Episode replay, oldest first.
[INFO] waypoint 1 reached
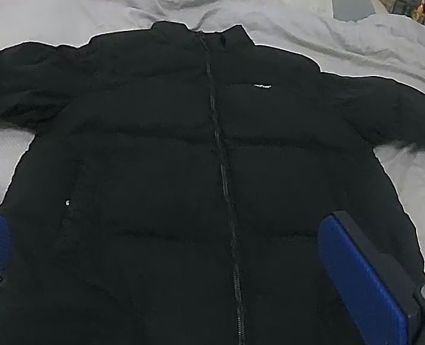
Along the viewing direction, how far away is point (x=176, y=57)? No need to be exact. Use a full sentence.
From the lens, point (x=176, y=57) is about 26 in away.
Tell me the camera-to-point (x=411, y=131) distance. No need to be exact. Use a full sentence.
Point (x=411, y=131) is at a depth of 25 in.
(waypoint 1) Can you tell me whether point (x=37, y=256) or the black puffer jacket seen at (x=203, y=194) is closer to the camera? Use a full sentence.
Of the black puffer jacket seen at (x=203, y=194) and point (x=37, y=256), the one nearer the lens is point (x=37, y=256).
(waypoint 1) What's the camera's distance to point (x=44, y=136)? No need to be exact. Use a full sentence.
The estimated depth of point (x=44, y=136) from the camera is 20 in.
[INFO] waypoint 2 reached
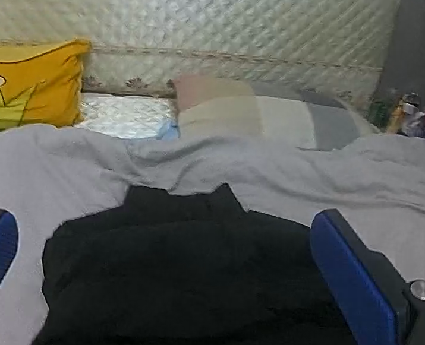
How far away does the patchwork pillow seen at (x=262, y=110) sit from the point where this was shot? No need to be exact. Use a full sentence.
The patchwork pillow seen at (x=262, y=110) appears at a camera distance of 41 in.
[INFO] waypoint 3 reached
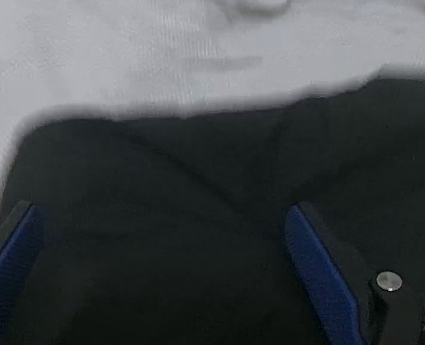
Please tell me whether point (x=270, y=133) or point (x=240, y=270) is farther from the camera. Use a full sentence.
Measured from the camera, the farther of point (x=270, y=133) and point (x=240, y=270) is point (x=270, y=133).
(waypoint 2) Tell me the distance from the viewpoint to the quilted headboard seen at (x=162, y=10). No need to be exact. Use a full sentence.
Along the camera's viewing axis, the quilted headboard seen at (x=162, y=10) is 42 in out.
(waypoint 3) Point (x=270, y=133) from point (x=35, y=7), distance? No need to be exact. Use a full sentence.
Point (x=270, y=133) and point (x=35, y=7) sit about 15 in from each other.
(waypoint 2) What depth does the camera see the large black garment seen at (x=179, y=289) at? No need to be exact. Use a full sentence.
The estimated depth of the large black garment seen at (x=179, y=289) from the camera is 19 in.
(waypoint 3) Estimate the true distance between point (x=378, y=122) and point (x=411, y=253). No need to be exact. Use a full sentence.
A string stretched from point (x=378, y=122) to point (x=411, y=253) would measure 2 in.
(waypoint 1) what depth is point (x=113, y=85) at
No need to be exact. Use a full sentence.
Point (x=113, y=85) is at a depth of 23 in.
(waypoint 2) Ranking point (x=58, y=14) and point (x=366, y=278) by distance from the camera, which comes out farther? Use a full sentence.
Ranking point (x=58, y=14) and point (x=366, y=278) by depth, the farther comes out as point (x=58, y=14).
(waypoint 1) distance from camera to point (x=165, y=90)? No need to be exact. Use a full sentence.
Point (x=165, y=90) sits 24 in from the camera.
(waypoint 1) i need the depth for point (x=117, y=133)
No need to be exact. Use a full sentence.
The range from the camera to point (x=117, y=133) is 20 in.
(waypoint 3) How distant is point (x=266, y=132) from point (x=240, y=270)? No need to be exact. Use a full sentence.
The distance of point (x=240, y=270) from point (x=266, y=132) is about 2 in.
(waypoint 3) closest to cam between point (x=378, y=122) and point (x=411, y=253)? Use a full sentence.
Measured from the camera, the closer of point (x=378, y=122) and point (x=411, y=253) is point (x=411, y=253).
